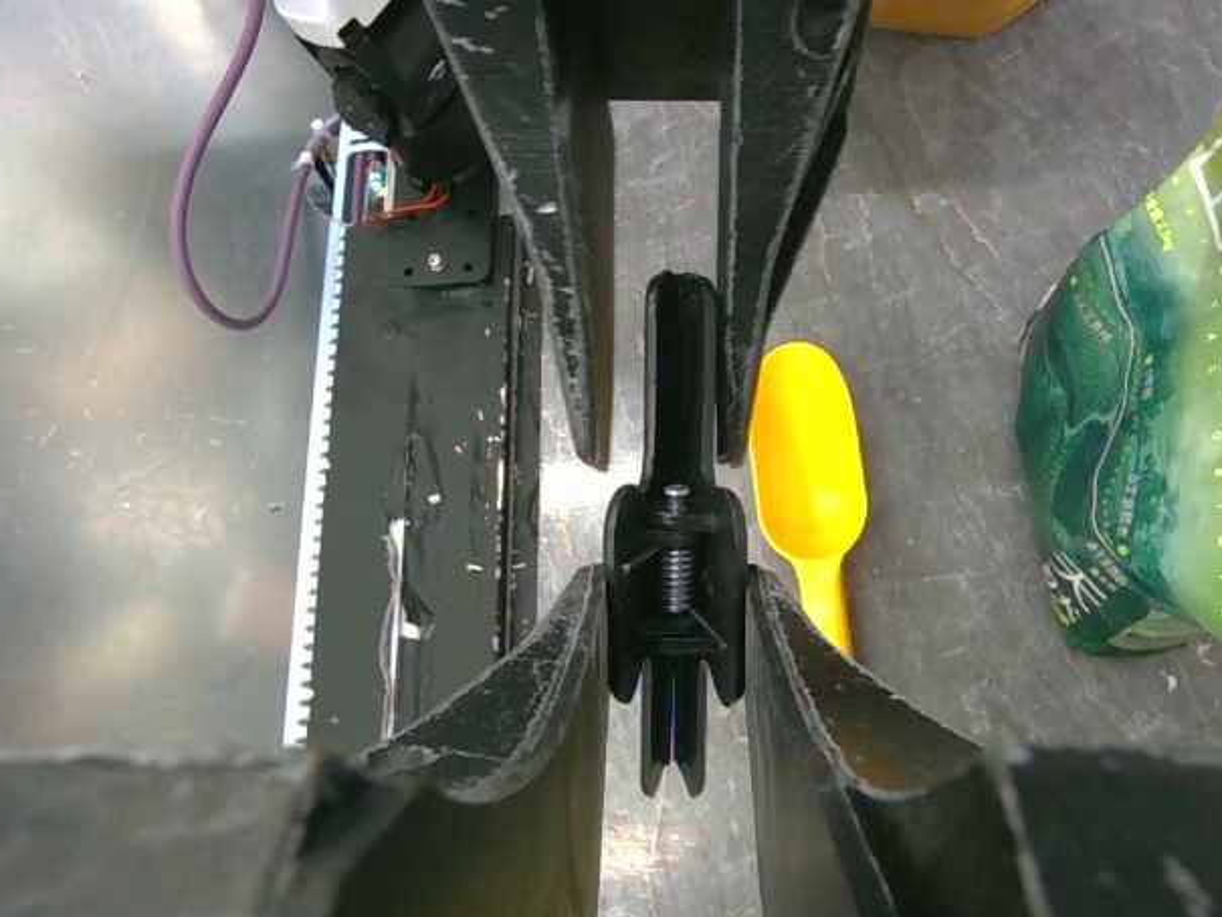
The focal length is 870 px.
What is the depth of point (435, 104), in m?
0.502
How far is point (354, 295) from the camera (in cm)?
57.5
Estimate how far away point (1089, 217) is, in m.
0.537
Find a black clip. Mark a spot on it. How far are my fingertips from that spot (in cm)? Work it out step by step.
Where the fingertips would meet: at (679, 590), depth ~ 14.9 cm
Black clip: at (673, 520), depth ~ 14.4 cm
Ahead = object depth - fingertip depth = 14.4 - 14.9 = -0.5 cm
Right of the fingertips ~ -0.1 cm
Down from the fingertips ~ -1.2 cm
Total distance = sqrt(ahead**2 + right**2 + down**2) = sqrt((-0.5)**2 + (-0.1)**2 + (-1.2)**2) = 1.3 cm
